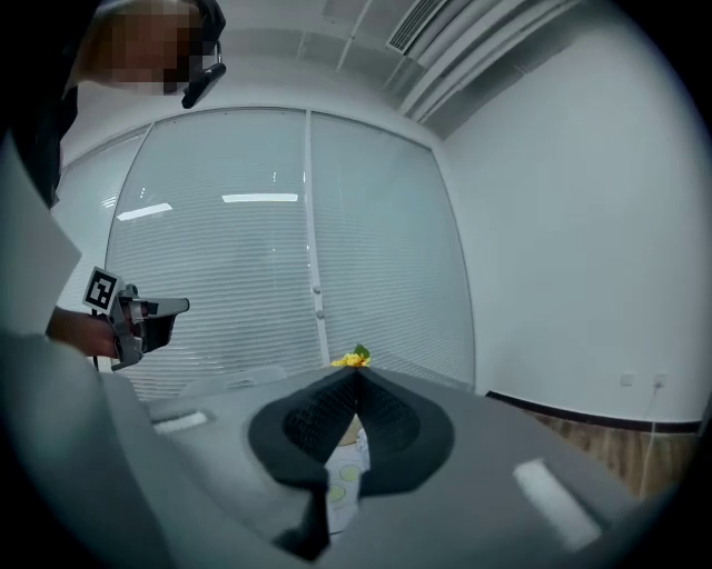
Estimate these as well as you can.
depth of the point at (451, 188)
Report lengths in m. 1.239 m, roughly.
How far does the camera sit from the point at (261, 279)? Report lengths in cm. The point at (261, 279) sits about 64.6 cm away.
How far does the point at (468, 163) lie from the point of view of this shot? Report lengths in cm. That's 115.3 cm.
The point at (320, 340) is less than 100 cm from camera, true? Yes.
